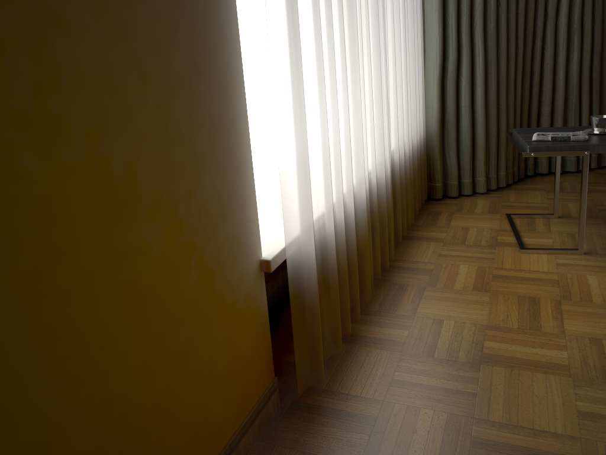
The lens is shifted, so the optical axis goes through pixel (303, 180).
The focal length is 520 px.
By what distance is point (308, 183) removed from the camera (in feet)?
4.76

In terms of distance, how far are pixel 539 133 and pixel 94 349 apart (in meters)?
2.34

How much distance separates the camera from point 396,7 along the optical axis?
8.15ft

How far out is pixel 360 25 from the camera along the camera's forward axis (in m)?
1.96

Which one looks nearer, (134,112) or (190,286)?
(134,112)

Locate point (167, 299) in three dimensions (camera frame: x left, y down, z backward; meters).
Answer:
(0.28, 0.24, -1.06)

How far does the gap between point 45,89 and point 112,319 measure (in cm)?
41

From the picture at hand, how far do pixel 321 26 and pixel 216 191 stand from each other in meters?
0.68

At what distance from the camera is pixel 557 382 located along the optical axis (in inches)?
62.0

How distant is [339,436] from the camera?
56.1 inches

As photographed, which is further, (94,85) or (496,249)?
(496,249)

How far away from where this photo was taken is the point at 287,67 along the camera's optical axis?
1371 millimetres

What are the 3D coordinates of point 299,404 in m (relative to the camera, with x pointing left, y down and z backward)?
(0.01, 0.67, -1.57)

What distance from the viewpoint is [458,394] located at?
61.1 inches

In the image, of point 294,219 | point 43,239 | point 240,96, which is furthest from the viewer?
point 294,219

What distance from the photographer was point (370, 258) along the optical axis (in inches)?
85.2

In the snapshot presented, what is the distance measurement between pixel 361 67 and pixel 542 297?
1.16 m

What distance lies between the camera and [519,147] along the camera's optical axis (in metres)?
2.50

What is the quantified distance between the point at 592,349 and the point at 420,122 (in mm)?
1682

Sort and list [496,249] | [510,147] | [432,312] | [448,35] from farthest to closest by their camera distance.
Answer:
[510,147]
[448,35]
[496,249]
[432,312]

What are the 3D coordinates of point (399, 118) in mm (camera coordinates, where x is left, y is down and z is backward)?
(-483, -310, -2608)

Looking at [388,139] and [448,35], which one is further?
[448,35]

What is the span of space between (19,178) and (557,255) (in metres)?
2.37
